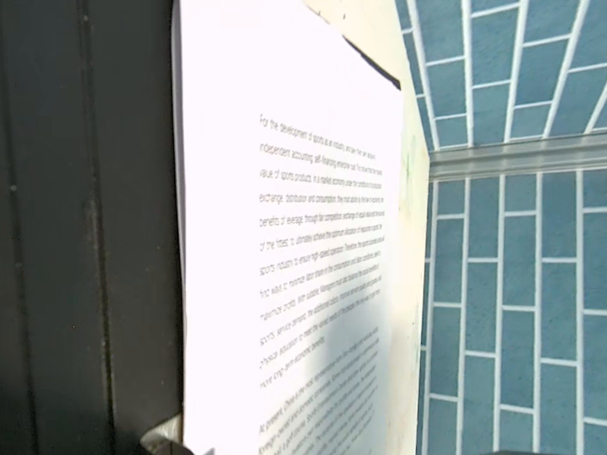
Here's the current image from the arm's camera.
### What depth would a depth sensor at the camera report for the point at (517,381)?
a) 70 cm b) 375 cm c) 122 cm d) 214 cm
a) 70 cm

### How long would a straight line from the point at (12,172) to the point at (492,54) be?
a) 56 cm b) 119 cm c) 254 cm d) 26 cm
a) 56 cm

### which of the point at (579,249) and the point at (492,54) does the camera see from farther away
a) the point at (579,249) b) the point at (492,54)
a) the point at (579,249)

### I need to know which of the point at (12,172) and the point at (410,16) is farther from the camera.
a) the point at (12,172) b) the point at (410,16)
b) the point at (410,16)

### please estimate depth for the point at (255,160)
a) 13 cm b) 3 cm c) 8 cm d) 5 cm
a) 13 cm

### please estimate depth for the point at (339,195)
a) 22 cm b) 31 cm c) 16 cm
a) 22 cm

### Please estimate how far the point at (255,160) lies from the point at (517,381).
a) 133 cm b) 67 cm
b) 67 cm

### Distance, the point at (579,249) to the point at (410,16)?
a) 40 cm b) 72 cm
a) 40 cm

